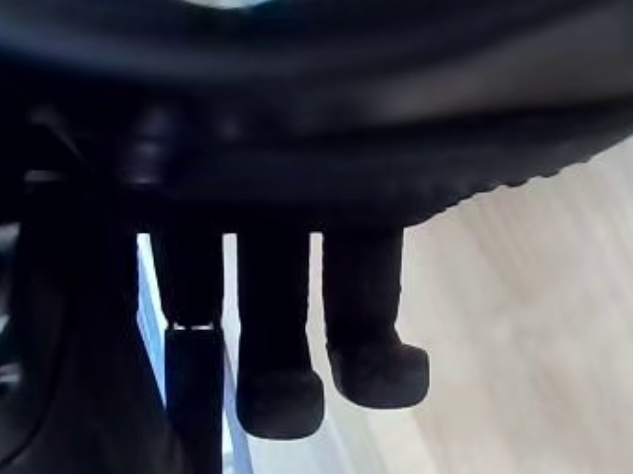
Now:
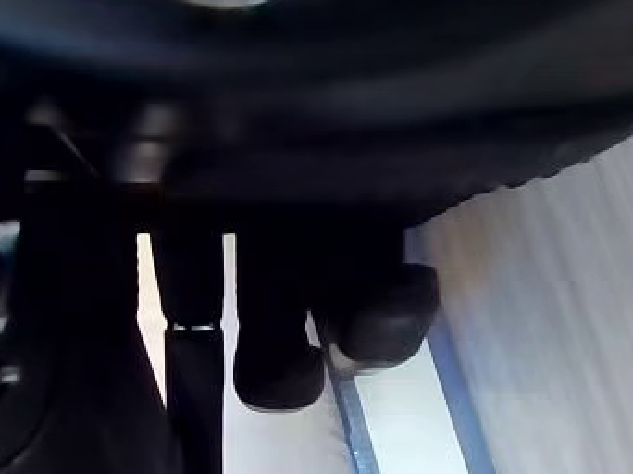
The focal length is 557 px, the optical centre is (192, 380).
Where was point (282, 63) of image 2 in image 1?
on the gripper
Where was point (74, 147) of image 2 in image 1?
on the gripper
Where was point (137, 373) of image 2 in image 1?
on the gripper
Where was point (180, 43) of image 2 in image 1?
on the gripper
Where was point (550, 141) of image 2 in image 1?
on the gripper
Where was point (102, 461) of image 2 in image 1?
on the gripper
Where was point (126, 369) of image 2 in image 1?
on the gripper
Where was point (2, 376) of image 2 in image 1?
on the gripper
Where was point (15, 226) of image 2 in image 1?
on the gripper
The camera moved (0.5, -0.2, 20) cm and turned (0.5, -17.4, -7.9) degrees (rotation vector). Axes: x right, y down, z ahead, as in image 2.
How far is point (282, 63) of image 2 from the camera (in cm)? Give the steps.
In image 1: it moves with the camera, so can't triangulate
Depth by eye: about 4.1 cm
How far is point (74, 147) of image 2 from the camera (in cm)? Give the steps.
In image 1: it moves with the camera, so can't triangulate
Depth by eye: about 5.3 cm
